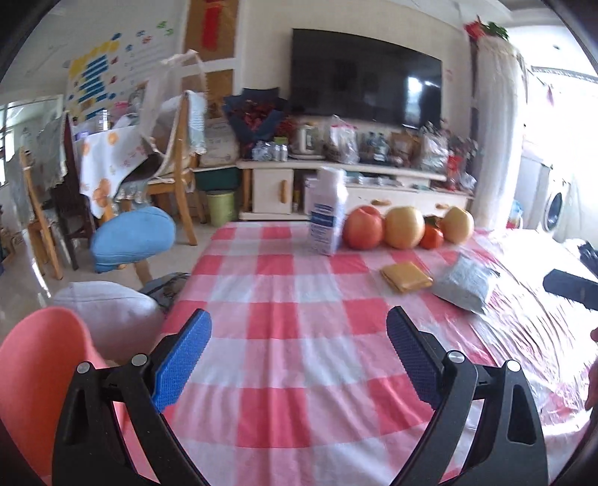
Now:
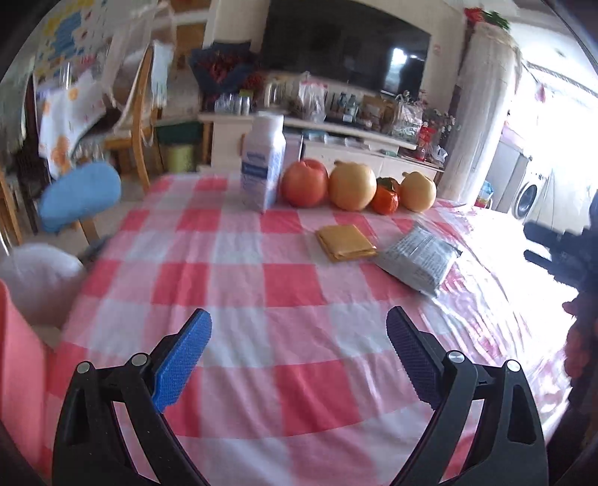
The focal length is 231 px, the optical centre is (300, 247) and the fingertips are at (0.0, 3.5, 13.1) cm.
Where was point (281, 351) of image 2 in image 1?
[370, 368]
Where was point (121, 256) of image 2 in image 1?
[204, 297]
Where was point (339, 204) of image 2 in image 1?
[394, 244]
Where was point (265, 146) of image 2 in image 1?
[331, 197]
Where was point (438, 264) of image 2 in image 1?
[483, 286]
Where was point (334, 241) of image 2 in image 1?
[396, 276]
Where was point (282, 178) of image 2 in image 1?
[344, 225]
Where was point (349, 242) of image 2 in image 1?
[409, 276]
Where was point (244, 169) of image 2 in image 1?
[313, 218]
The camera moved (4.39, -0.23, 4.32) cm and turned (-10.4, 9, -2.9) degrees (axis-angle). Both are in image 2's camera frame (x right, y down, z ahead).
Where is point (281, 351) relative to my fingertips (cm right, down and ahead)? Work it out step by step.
Match in image 1: (370, 368)
Lens distortion: too large to triangulate
Depth by eye ≈ 16.5 cm
Right of the camera ≈ -1.5 cm
Down from the camera ≈ 8.0 cm
Offset = (right, down, depth) - fingertips = (-1.5, 8.0, 16.5) - (0.0, 3.5, 13.1) = (-1.5, 4.5, 3.4) cm
Between the fingers? no
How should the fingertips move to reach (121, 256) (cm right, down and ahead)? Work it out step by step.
Match in image 1: (204, 297)
Lens distortion: too large to triangulate
Depth by eye ≈ 20.5 cm
Right of the camera ≈ -20.5 cm
Down from the camera ≈ 1.0 cm
Offset = (right, down, depth) - fingertips = (-20.5, 1.0, 20.5) - (0.0, 3.5, 13.1) = (-20.5, -2.5, 7.4) cm
Between the fingers? no
